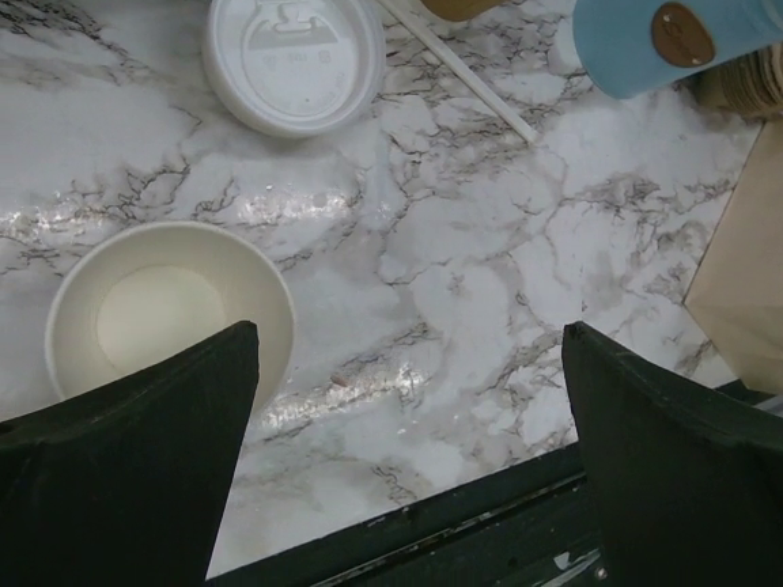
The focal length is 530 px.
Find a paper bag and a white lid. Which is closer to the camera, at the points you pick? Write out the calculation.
Paper bag: at (775, 295), depth ~ 45.6 cm
White lid: at (295, 36), depth ~ 28.3 cm
Depths: 28.3 < 45.6
Closer: white lid
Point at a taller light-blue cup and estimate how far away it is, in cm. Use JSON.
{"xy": [703, 2], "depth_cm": 36.2}
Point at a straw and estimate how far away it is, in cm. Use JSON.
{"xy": [437, 46], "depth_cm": 37.4}
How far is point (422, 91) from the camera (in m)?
0.370
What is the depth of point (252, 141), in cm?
30.8
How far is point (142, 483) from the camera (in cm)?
8.9
